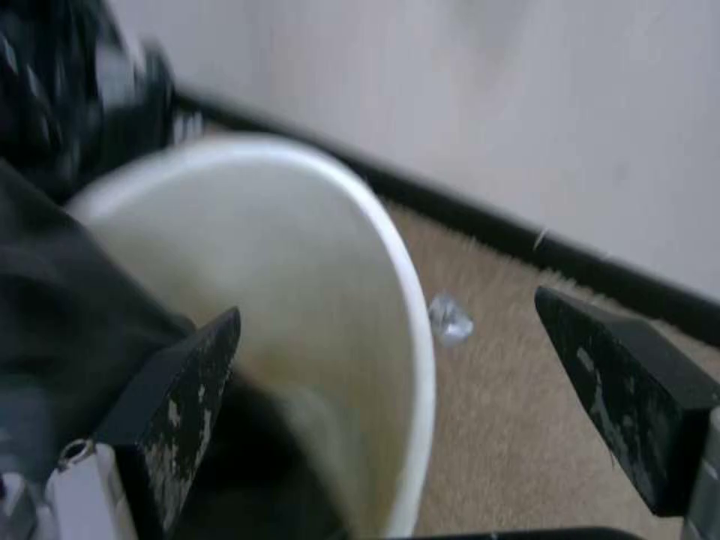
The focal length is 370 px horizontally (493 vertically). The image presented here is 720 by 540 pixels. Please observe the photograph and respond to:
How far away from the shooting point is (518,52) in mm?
386

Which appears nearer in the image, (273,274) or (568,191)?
(273,274)

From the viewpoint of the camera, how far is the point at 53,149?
0.59 m

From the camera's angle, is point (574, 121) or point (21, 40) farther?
point (21, 40)

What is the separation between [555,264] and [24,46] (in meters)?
0.86

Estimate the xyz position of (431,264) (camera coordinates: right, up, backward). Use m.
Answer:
(0.105, 0.010, -0.529)

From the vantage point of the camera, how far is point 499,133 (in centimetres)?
45.6

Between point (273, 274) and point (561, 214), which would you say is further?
point (561, 214)

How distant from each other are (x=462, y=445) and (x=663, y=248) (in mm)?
318

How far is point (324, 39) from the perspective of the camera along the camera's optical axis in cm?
48.5

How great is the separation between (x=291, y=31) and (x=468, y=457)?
47.1 centimetres

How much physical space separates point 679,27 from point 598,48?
0.06m

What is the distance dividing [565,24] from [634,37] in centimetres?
6.0

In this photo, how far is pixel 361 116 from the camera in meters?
0.54

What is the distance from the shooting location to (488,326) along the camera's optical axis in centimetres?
48.2

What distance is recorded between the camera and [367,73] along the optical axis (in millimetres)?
489

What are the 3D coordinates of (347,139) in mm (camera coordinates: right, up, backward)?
(-19, 160, -581)

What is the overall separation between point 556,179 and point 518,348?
16.9 centimetres

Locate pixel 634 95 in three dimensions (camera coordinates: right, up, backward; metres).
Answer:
(0.277, 0.135, -0.362)

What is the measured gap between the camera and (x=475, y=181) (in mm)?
520

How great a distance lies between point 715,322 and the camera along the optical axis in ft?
1.52
